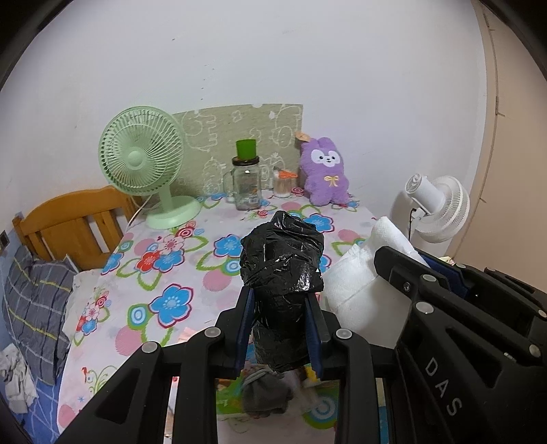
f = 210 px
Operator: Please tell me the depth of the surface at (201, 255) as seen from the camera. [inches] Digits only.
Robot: 16.5
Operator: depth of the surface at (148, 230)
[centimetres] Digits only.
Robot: 50.0
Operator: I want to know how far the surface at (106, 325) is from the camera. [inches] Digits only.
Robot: 10.2
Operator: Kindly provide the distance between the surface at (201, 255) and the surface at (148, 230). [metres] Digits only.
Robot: 0.217
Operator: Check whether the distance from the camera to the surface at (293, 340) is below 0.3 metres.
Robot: yes
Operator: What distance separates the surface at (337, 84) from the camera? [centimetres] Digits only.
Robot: 51.6
